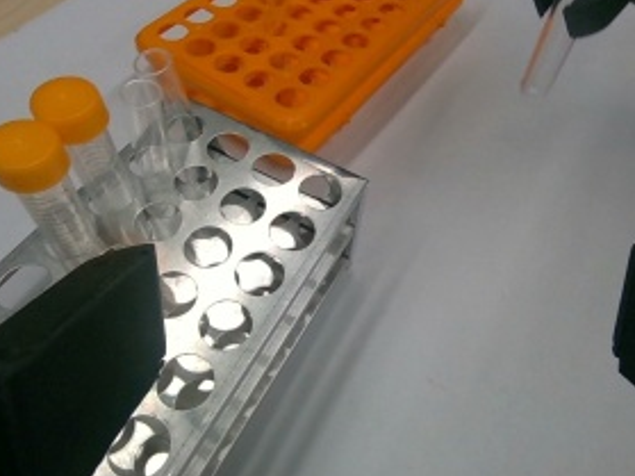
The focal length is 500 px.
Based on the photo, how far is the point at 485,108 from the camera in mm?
352

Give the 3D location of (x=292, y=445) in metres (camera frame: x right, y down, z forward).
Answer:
(-0.011, 0.095, 0.228)

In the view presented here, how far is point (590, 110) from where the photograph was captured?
0.357m

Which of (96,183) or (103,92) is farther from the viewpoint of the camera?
(103,92)

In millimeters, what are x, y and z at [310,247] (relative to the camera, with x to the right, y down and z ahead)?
(-2, 4, 199)

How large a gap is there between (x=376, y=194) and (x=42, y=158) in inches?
7.75

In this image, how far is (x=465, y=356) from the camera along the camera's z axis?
0.255 metres

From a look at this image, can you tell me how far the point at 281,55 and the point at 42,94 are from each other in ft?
0.552

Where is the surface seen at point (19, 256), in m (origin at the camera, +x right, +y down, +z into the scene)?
(-0.111, 0.007, 0.189)

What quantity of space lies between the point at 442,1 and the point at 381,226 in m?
0.186

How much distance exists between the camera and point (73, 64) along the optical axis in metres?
0.352

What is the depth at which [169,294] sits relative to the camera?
0.607 feet

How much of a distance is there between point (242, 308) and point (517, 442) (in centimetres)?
15.2

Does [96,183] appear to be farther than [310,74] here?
No

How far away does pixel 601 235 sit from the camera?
0.299m

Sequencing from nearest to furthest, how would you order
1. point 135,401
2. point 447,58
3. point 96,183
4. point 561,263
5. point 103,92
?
point 135,401 → point 96,183 → point 561,263 → point 103,92 → point 447,58

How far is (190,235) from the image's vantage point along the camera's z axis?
0.649 feet

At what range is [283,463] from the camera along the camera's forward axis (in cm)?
22.4

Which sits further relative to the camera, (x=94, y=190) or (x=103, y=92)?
(x=103, y=92)

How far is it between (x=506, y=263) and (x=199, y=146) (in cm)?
18.4

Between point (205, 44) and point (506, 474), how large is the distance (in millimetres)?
286

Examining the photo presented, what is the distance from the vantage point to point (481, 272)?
0.922 feet

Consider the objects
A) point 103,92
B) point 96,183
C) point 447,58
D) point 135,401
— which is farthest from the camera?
point 447,58
